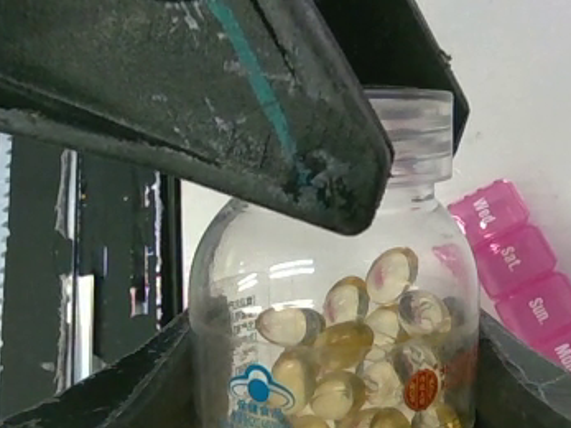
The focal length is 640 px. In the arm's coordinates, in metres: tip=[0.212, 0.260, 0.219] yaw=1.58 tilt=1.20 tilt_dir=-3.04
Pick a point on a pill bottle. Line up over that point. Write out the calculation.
Pill bottle: pixel (336, 341)
Going straight down, the gripper lands at: (337, 308)
Offset right in the image ≈ 0.014 m
Offset up in the image ≈ -0.015 m
Image right, in the arm's axes = (cos(yaw), sin(yaw)) = (cos(1.58), sin(1.58)) = (-0.009, 1.000)
Image up, in the arm's axes = (-sin(yaw), cos(yaw)) = (-1.000, -0.009)
Move = offset right × image right + offset up × image up = 0.014 × (-0.009, 1.000) + (-0.015) × (-1.000, -0.009) = (0.015, 0.014) m
New position = tip + move = (0.212, 0.260) + (0.015, 0.014) = (0.227, 0.274) m
Distance to move = √(0.015² + 0.014²) = 0.021 m
Lined up before the move (within 0.02 m)? 0.021 ≥ 0.02, so no
